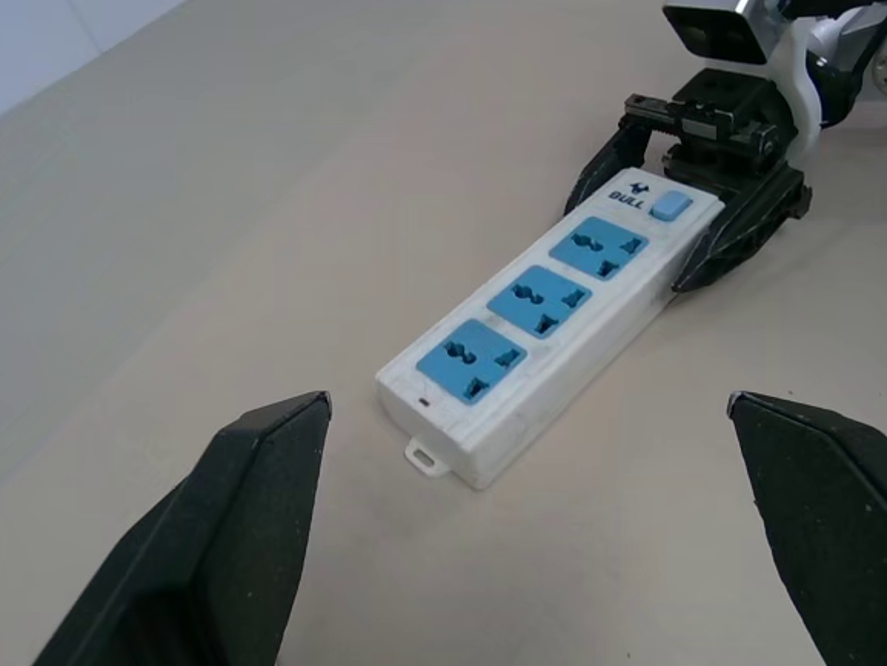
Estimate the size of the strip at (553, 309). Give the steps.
Physical size ≈ 18.3 cm
Opposite edges: (406, 457), (680, 183)
Size in pixels = sqrt((680 - 406)^2 + (457 - 183)^2) = 387 px
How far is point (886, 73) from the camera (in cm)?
31.6
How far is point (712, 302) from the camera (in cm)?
28.4
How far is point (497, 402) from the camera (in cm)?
23.2
